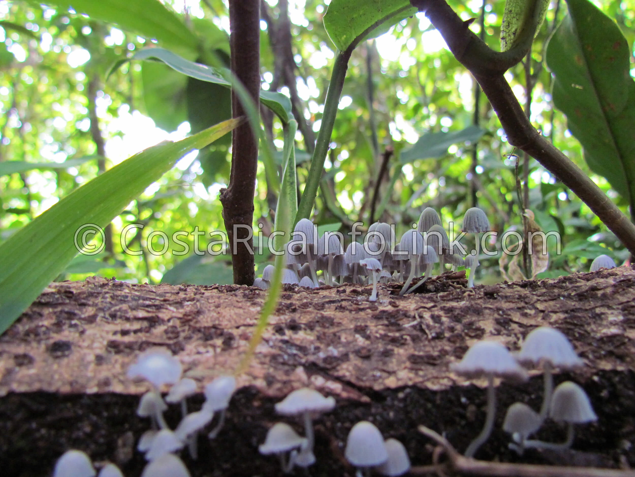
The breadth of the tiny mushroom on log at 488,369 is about 2 centimeters.
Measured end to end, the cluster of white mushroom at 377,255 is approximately 9 centimeters.
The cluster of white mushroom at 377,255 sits 19 centimeters from the camera.
